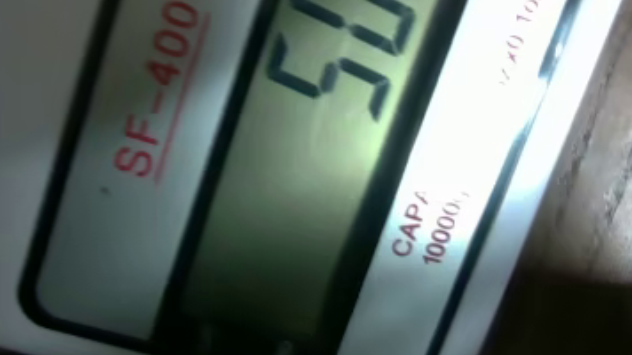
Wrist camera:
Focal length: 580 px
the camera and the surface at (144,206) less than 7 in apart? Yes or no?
yes
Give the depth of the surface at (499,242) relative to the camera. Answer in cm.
about 8.2 cm
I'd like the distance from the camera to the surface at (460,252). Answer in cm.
about 8.1 cm
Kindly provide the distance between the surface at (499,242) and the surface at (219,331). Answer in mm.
about 42 mm
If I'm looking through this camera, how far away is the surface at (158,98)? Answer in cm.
about 7.6 cm
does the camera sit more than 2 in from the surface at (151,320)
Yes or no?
yes
